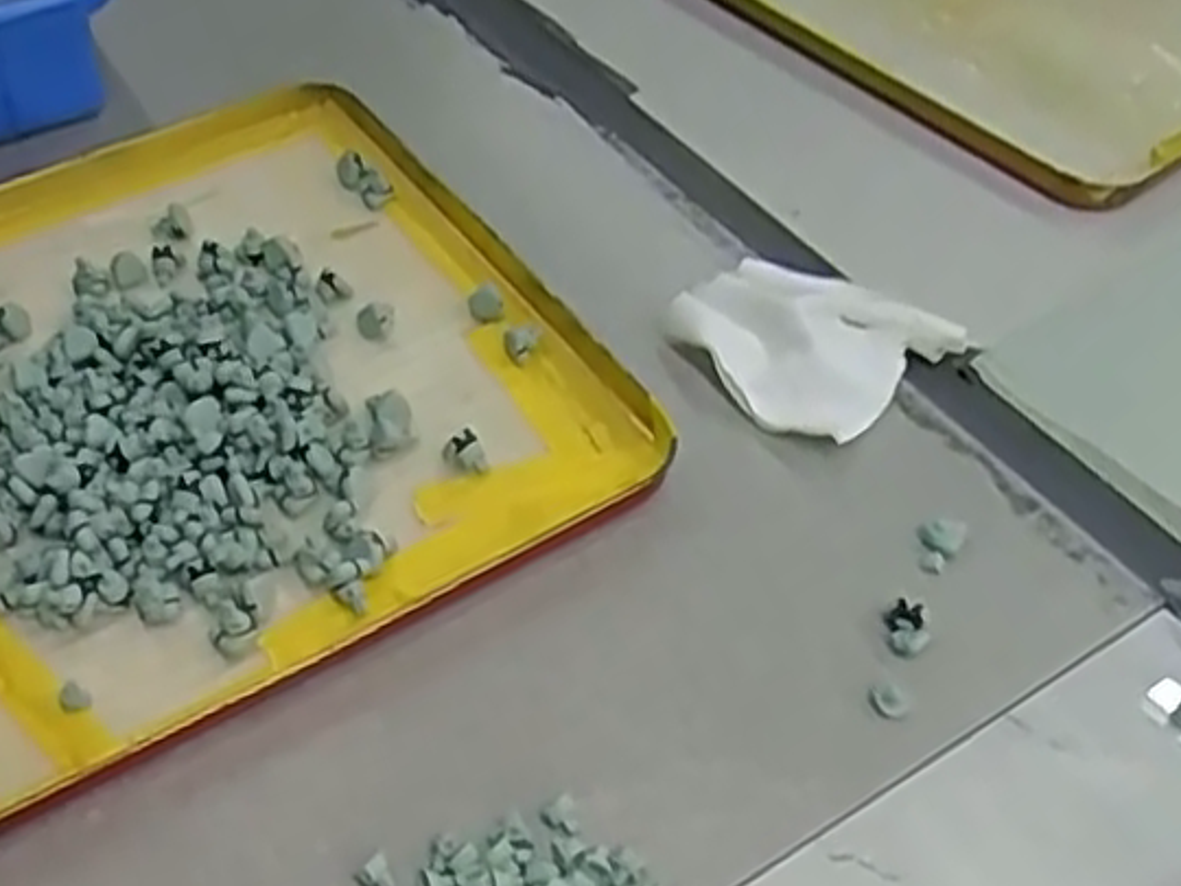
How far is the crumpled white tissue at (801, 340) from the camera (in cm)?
42.5
